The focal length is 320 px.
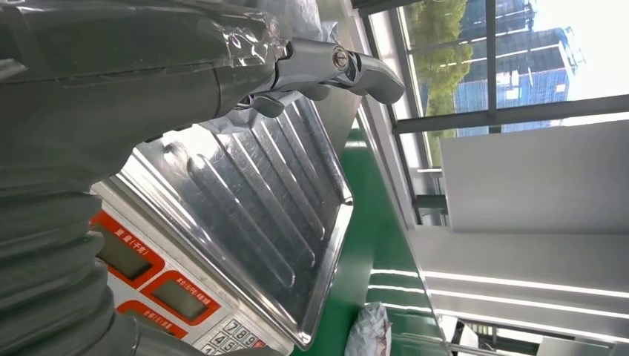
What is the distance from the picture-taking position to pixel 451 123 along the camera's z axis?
278.7 centimetres

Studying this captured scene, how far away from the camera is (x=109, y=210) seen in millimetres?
196

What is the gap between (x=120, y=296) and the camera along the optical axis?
0.728 feet
